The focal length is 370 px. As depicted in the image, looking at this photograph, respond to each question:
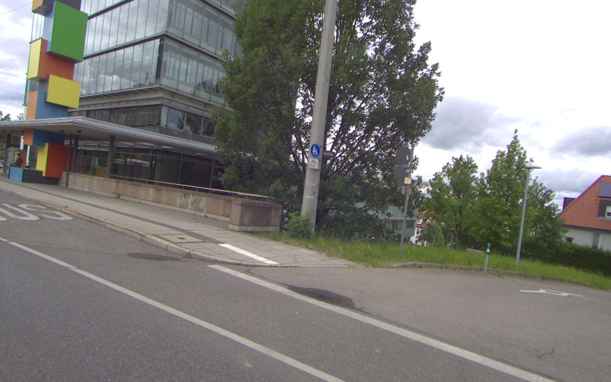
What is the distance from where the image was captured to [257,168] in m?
15.8

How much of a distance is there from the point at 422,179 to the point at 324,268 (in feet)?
28.6

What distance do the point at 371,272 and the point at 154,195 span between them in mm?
11826

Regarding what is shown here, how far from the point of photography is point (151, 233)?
918 cm

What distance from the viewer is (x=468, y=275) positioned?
10.5 meters

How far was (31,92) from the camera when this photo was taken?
23495 mm

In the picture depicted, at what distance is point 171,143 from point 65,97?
333 inches

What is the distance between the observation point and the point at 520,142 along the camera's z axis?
24.0 meters

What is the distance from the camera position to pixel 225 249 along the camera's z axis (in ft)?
27.8

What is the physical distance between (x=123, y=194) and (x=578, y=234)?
47.4m

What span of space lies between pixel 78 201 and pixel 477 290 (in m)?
14.6

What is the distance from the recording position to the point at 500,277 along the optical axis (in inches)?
462

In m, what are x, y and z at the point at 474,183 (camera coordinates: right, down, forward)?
(12.68, -0.52, 28.19)

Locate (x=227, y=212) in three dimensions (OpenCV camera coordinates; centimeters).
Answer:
(-286, 78, 1372)

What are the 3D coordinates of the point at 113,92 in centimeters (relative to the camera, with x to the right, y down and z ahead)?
(-1389, -683, 2704)

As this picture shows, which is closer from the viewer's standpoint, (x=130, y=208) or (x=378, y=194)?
(x=130, y=208)

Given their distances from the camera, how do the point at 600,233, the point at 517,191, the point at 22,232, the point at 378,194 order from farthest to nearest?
the point at 600,233 → the point at 517,191 → the point at 378,194 → the point at 22,232

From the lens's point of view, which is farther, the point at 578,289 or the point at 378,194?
the point at 378,194

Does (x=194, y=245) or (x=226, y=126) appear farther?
(x=226, y=126)

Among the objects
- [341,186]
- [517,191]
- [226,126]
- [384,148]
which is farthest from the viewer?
[517,191]

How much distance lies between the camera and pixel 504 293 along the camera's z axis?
842cm

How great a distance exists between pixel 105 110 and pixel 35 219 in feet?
73.3

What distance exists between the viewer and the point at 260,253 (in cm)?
859
